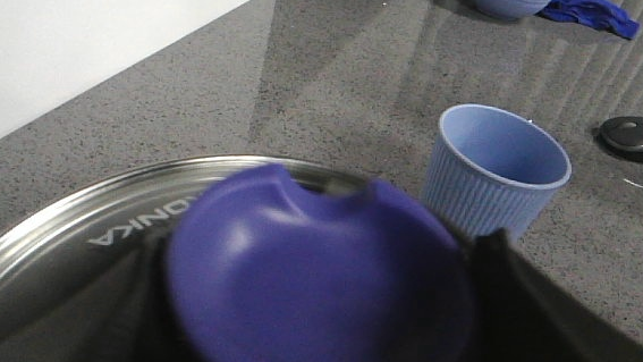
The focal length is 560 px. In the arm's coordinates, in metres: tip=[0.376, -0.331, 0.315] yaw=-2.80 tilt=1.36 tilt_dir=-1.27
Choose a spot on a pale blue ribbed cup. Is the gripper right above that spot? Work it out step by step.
Pale blue ribbed cup: pixel (493, 193)
Going straight down, the gripper lands at: (325, 272)
Error right in the picture: about 0.126 m
Error up in the picture: about 0.173 m
Picture right, in the arm's axes = (cos(yaw), sin(yaw)) = (cos(-2.80), sin(-2.80)) = (-0.942, -0.335)
Picture up, in the arm's axes = (-sin(yaw), cos(yaw)) = (0.335, -0.942)
Move = error right * picture right + error up * picture up = 0.126 * (-0.942, -0.335) + 0.173 * (0.335, -0.942) = (-0.061, -0.205) m
New position = tip + move = (0.376, -0.331) + (-0.061, -0.205) = (0.315, -0.536) m
Distance to move = sqrt((-0.061)^2 + (-0.205)^2) = 0.214 m
Lined up (within 0.02 m)? 0.214 >= 0.02, so no
